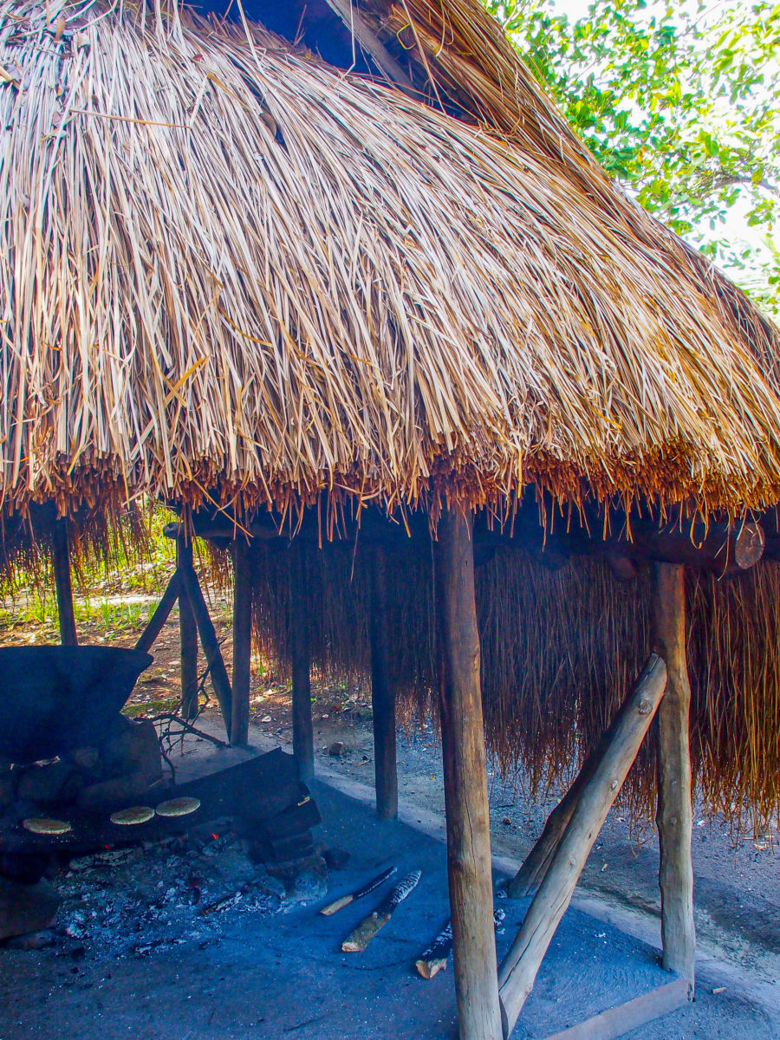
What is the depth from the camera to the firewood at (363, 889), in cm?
274.4
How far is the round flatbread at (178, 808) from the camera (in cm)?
289.8
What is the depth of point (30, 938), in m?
2.383
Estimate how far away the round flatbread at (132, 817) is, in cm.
281.4
